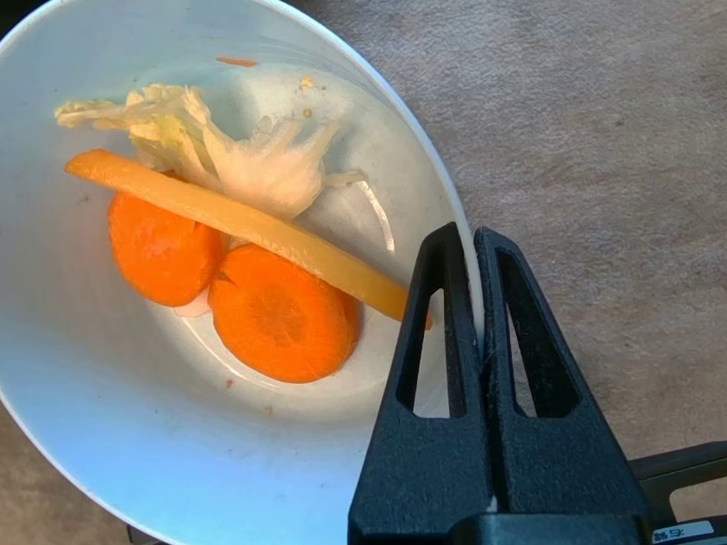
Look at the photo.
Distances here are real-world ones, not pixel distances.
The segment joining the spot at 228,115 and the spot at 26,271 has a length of 64 millimetres.
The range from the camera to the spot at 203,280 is 158 millimetres.
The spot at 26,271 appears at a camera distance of 151 millimetres.
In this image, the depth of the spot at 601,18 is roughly 681 millimetres.
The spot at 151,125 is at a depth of 147 millimetres.
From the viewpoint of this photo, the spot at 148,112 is 146 millimetres away.
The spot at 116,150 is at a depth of 154 millimetres.
